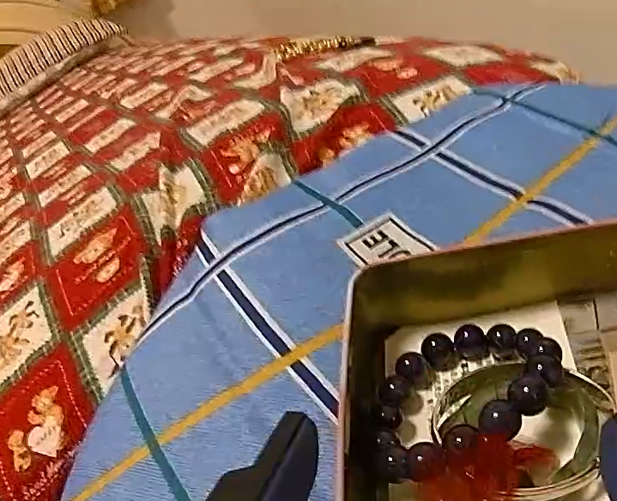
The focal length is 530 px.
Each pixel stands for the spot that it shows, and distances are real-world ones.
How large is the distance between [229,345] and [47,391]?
0.156m

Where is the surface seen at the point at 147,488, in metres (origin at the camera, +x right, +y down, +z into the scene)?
(-0.077, 0.100, 0.209)

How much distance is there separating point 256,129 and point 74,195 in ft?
0.754

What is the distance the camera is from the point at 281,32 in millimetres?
2200

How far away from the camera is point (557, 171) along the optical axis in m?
0.281

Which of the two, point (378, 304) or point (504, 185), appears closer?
point (378, 304)

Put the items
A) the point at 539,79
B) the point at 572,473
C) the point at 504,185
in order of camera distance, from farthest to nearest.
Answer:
1. the point at 539,79
2. the point at 504,185
3. the point at 572,473

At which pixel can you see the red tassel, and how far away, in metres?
[468,494], 0.141 metres

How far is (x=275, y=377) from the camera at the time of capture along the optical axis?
0.770 feet

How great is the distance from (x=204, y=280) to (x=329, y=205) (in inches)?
3.34

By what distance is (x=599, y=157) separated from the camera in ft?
0.909

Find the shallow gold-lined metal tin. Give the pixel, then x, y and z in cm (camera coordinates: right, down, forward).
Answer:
[571, 242], at (10.4, -0.4, 19.2)

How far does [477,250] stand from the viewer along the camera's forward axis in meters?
0.200

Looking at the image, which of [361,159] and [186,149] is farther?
[186,149]

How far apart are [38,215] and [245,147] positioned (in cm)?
27.7

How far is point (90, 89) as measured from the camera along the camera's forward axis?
1.097 meters

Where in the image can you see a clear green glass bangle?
(541,438)

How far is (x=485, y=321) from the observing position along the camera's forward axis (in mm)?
222

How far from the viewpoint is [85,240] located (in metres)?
0.420

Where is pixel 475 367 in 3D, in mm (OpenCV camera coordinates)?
(67, 48, 202)
